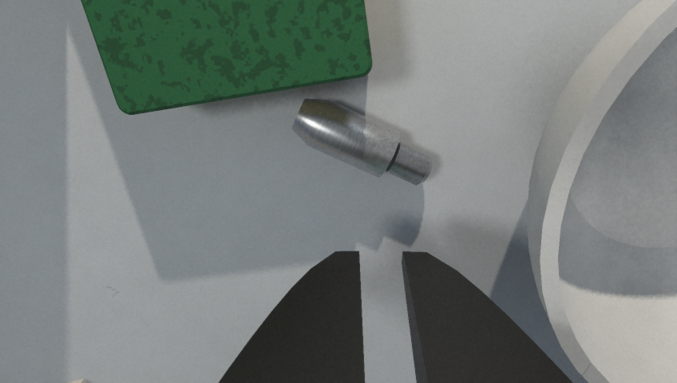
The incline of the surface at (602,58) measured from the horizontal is 81 degrees.
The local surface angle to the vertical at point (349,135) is 72 degrees.
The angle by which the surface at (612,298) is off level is 61 degrees.
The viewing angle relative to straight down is 22 degrees.
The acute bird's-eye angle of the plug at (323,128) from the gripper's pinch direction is 25 degrees.
